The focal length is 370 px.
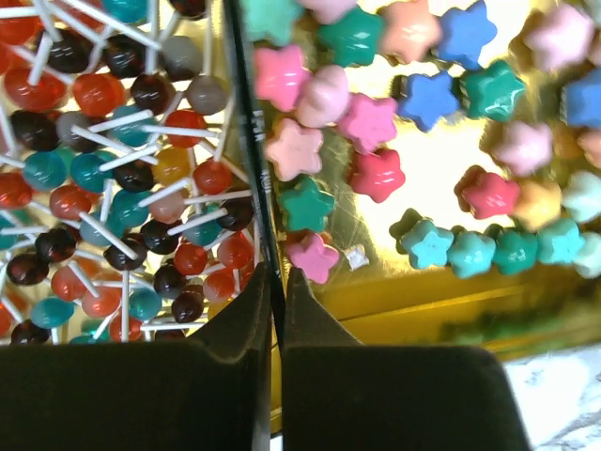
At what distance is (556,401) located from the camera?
0.874 feet

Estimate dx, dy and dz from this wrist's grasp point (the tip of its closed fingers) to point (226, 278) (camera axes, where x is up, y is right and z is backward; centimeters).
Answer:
(-0.3, -2.8, -1.5)

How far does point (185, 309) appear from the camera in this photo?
0.167m

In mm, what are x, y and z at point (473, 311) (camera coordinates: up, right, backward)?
(-45, 95, -203)

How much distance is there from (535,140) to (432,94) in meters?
0.054

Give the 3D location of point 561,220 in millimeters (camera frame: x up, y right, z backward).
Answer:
(5, 127, -179)

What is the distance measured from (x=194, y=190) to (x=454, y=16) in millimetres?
119

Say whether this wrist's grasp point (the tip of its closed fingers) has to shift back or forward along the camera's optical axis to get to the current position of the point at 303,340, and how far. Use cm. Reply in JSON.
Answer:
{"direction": "back", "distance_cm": 7.3}

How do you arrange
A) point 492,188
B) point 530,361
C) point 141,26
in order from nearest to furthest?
point 141,26 → point 492,188 → point 530,361

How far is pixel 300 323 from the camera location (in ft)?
0.285

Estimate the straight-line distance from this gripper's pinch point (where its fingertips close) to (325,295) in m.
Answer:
0.041

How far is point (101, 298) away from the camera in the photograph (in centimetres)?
16.2

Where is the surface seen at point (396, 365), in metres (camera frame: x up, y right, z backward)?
(-0.012, 0.008, -0.032)

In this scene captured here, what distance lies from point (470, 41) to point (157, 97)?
0.392 ft

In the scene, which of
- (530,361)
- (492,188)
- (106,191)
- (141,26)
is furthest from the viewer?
(530,361)

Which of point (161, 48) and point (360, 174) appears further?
point (360, 174)

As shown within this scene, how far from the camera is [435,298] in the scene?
7.69 inches

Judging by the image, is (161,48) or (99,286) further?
(99,286)

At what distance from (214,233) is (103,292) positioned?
0.190 feet

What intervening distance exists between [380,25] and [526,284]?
156mm

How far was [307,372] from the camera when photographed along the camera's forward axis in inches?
1.24

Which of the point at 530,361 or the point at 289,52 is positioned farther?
the point at 530,361

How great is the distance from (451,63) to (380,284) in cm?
10.5

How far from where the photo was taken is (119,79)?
0.129m

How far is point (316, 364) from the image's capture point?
32mm

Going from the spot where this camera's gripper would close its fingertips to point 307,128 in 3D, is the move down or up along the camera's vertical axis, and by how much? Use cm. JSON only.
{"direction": "up", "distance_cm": 5.9}

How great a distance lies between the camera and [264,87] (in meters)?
0.134
